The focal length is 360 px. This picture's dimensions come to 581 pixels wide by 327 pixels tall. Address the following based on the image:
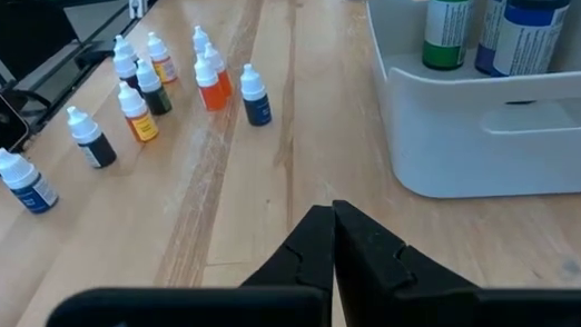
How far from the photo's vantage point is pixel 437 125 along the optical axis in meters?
0.166

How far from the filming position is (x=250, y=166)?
0.253 m

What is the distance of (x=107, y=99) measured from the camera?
14.06 inches

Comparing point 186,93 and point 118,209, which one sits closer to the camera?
point 118,209

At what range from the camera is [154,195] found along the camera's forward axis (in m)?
0.245

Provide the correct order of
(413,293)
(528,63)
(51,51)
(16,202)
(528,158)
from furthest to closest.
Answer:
(51,51), (16,202), (528,63), (528,158), (413,293)

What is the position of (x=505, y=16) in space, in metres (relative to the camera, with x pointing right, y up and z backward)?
(0.141, 0.097, -0.230)

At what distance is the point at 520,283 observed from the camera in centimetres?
16.5

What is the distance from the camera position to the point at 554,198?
0.644 feet

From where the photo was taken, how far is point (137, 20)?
528 mm

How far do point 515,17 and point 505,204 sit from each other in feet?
0.394

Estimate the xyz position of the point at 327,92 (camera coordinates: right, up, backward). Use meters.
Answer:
(0.032, 0.061, -0.310)

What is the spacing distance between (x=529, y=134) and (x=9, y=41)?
9.829ft

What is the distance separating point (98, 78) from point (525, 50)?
0.401 metres

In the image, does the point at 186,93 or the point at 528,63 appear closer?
the point at 528,63

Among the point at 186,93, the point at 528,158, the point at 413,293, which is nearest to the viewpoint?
the point at 413,293

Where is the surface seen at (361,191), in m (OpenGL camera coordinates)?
(0.043, -0.017, -0.221)

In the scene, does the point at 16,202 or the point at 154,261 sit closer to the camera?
the point at 154,261

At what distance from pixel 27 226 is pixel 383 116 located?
250mm

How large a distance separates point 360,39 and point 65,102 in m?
0.311

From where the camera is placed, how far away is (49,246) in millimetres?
225

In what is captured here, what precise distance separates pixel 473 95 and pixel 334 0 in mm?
377

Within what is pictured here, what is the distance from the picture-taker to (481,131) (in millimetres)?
166
